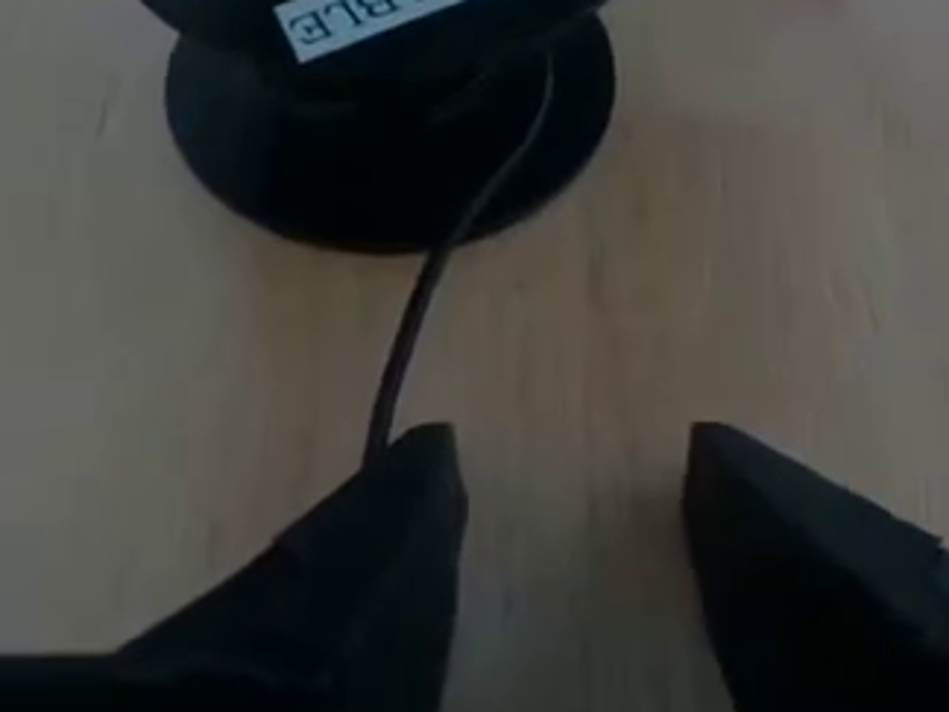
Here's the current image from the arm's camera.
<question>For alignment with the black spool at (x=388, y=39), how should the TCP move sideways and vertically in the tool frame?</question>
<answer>20 mm to the left and 47 mm up.</answer>
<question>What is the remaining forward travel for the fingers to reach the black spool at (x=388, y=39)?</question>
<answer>9 mm from the fingertips.</answer>
